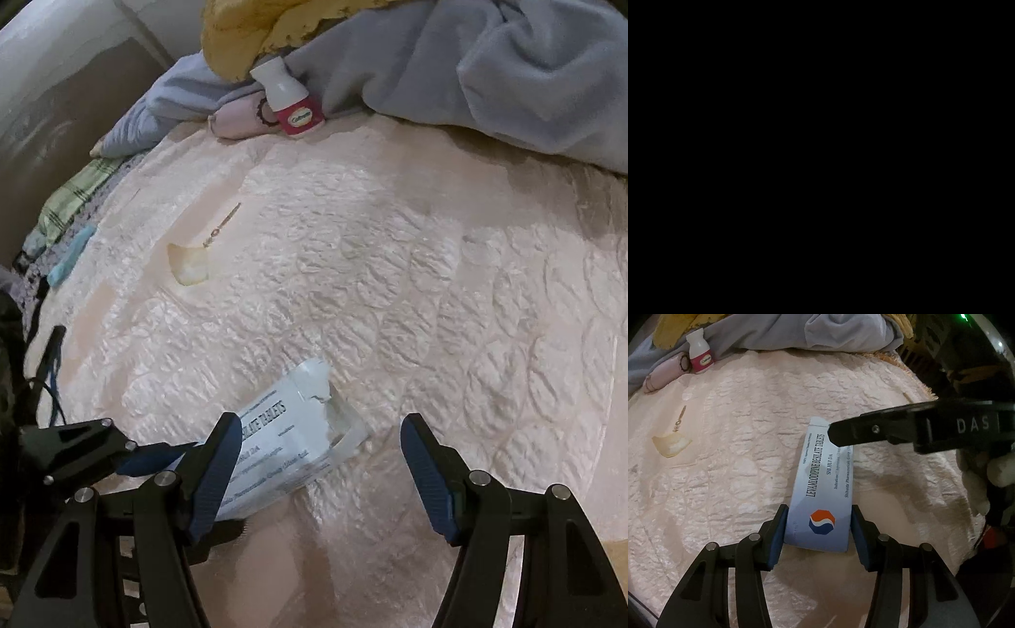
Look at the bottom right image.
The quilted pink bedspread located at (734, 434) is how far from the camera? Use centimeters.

About 14.7 centimeters

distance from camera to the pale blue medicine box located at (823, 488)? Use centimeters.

About 11.0 centimeters

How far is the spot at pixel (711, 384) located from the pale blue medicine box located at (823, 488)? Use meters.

About 0.251 meters

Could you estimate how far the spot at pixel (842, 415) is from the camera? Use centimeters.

About 18.1 centimeters

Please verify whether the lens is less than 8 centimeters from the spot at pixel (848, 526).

No

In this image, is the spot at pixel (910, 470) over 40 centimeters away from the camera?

No

